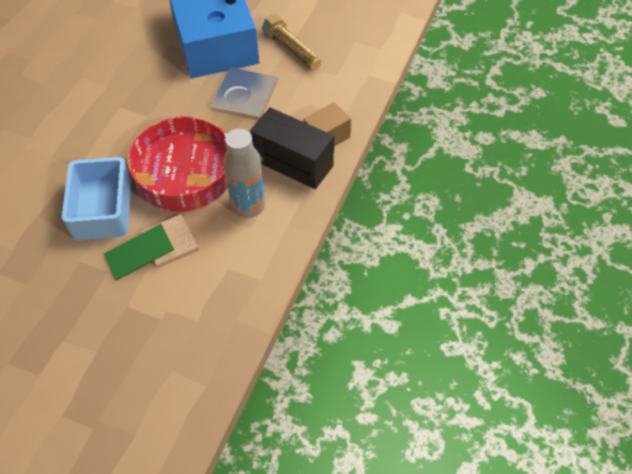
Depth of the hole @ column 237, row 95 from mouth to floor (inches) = 0.2
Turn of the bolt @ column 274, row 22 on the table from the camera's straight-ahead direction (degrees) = 37
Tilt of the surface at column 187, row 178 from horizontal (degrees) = 0
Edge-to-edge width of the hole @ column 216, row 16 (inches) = 1.0
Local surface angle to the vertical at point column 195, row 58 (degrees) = 0
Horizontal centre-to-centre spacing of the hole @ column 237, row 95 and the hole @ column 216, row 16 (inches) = 4.0
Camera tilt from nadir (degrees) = 34
